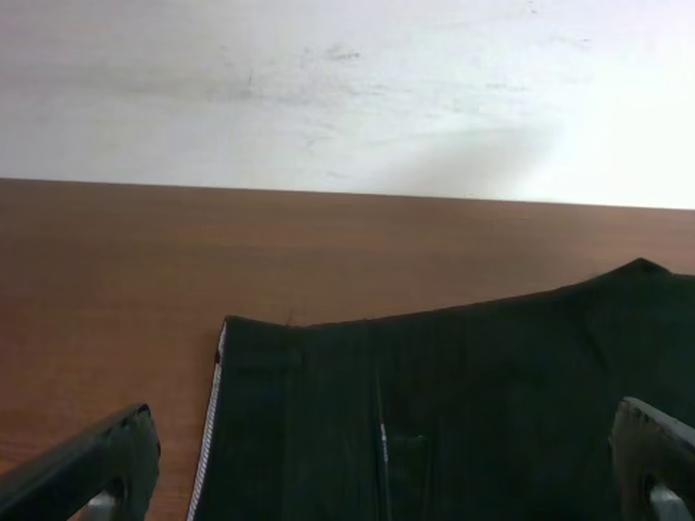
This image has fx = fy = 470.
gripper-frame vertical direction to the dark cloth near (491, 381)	down
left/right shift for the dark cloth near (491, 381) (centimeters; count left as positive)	-7.5
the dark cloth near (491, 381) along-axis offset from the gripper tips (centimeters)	19.8
